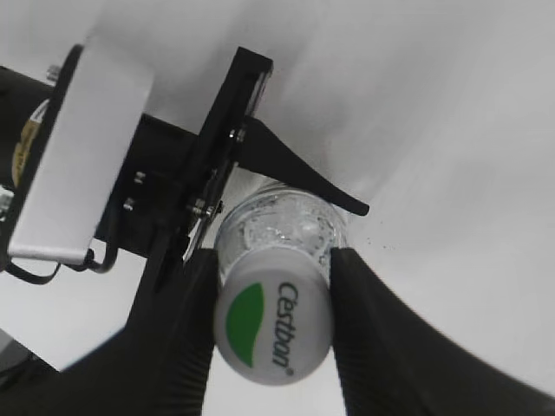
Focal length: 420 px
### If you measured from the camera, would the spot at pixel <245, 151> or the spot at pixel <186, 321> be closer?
The spot at pixel <186, 321>.

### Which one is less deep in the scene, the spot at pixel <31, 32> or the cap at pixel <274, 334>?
The cap at pixel <274, 334>.

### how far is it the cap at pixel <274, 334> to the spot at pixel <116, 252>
Roughly 107 millimetres.

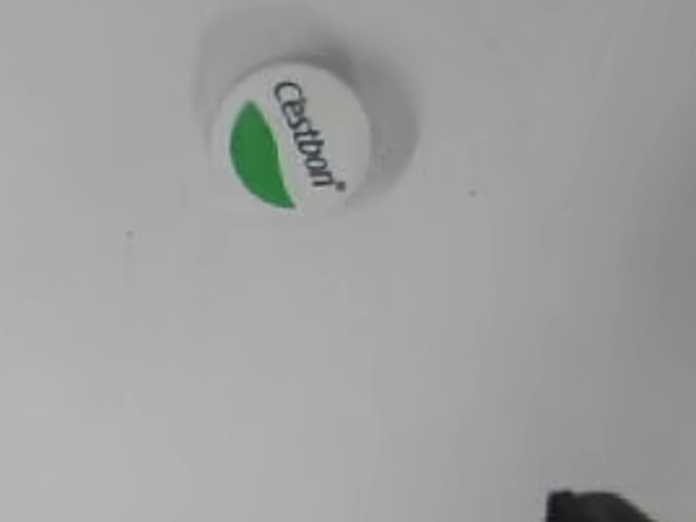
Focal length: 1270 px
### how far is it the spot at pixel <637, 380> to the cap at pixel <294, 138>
Roughly 82 millimetres.

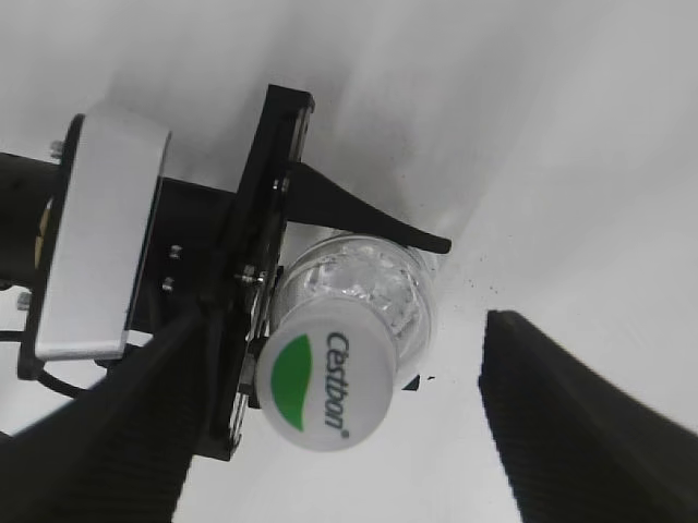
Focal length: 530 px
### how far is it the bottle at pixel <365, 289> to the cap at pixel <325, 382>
Roughly 80 millimetres.

